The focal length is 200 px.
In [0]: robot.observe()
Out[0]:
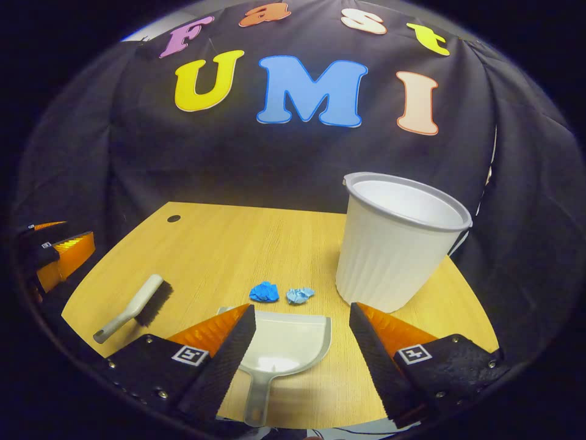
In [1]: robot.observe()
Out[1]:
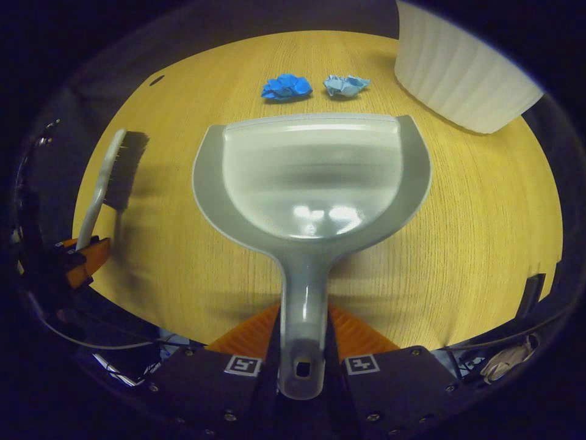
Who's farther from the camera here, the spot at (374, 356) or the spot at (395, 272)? spot at (395, 272)
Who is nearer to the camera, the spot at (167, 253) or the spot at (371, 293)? spot at (371, 293)
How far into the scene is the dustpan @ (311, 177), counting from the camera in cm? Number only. 15.8
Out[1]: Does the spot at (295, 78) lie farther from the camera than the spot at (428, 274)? Yes
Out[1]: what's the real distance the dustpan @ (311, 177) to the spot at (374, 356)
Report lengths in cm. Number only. 14.7
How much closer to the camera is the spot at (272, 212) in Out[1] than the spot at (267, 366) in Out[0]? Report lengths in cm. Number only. 6.2
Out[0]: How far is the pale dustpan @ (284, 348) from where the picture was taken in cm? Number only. 25.5
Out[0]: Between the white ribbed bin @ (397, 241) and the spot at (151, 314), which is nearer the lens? white ribbed bin @ (397, 241)
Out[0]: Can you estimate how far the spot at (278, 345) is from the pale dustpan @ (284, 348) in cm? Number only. 1.0
